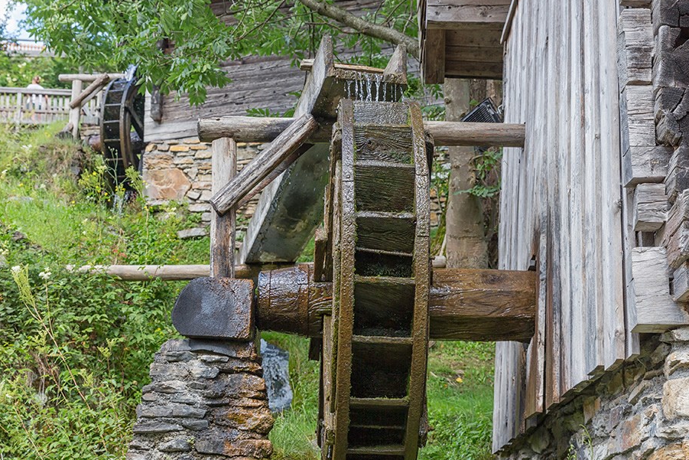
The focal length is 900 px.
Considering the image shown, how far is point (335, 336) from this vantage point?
4847mm

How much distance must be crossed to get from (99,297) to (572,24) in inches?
203

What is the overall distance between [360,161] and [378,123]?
334mm

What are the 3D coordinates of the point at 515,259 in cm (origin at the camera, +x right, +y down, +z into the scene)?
(116, 20, 619)

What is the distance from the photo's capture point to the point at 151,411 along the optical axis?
5.53 meters

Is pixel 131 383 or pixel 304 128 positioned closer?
pixel 304 128

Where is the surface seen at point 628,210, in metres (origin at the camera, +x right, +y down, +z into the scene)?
(1.15, -0.08, 3.68)

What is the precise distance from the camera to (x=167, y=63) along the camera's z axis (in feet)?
32.7

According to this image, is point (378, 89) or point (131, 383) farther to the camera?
point (131, 383)

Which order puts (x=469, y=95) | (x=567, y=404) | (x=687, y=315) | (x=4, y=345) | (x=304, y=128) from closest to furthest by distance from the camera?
(x=687, y=315)
(x=567, y=404)
(x=304, y=128)
(x=4, y=345)
(x=469, y=95)

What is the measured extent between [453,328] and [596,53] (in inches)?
72.6

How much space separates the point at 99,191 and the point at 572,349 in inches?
386

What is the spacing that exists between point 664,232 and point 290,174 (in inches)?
134

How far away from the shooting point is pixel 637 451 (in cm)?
374

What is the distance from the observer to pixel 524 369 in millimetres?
5604

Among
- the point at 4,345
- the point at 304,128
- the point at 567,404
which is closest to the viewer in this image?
the point at 567,404

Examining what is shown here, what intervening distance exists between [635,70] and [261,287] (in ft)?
8.83

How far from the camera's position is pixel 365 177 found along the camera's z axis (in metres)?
5.07

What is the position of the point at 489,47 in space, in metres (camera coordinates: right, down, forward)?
(1.24, -1.56, 7.75)

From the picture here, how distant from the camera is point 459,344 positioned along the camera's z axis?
10125 millimetres

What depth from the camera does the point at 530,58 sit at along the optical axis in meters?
5.92

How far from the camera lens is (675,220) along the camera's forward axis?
3.41m

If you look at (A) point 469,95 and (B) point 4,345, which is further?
(A) point 469,95
